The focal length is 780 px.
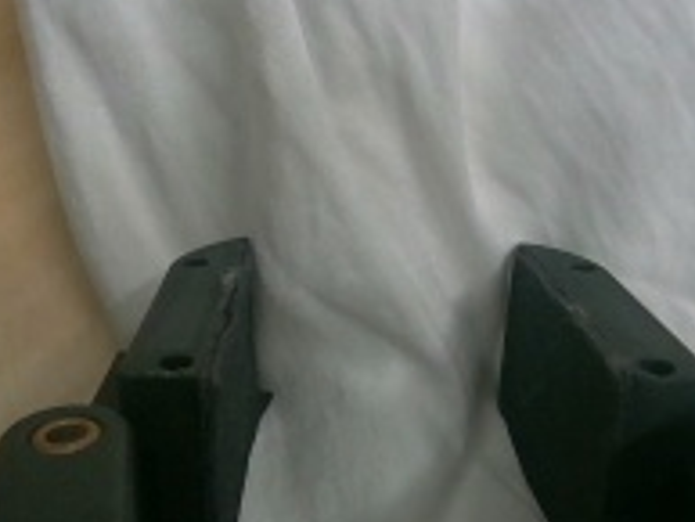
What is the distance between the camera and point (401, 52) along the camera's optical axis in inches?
4.61

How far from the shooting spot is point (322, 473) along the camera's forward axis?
0.300 ft

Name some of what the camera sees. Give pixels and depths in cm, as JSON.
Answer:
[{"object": "cloth", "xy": [394, 70], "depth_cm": 11.6}]

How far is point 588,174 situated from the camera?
117mm

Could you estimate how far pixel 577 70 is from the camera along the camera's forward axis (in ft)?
0.410

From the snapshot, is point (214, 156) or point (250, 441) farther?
point (214, 156)

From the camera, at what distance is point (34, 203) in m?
0.114

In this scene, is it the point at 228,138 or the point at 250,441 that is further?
the point at 228,138

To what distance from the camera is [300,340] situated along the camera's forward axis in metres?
0.098

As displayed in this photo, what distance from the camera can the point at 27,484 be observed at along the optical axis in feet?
0.206

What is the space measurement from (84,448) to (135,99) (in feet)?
0.200

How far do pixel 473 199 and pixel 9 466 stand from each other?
0.070 metres

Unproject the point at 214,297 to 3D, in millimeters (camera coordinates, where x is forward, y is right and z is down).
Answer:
(86, -15, 4)

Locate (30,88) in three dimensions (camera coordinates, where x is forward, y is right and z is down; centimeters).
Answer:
(11.7, -4.8, -2.6)

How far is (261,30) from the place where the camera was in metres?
0.115

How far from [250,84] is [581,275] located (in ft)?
0.175

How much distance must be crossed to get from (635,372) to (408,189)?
4.4 cm
